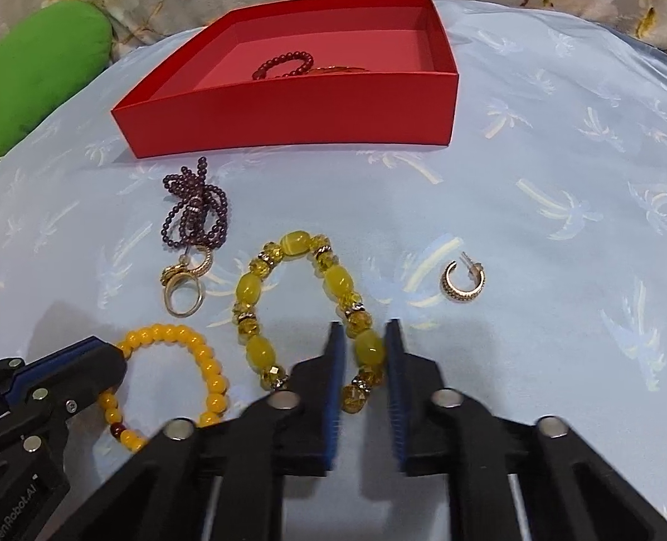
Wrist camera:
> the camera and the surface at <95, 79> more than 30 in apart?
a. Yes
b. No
b
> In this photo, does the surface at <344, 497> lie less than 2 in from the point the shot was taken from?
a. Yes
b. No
b
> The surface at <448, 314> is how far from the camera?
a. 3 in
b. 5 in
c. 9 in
b
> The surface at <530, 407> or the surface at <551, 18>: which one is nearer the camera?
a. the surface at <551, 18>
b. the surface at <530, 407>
b
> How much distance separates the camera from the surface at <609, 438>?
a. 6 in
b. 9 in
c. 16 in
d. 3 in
d
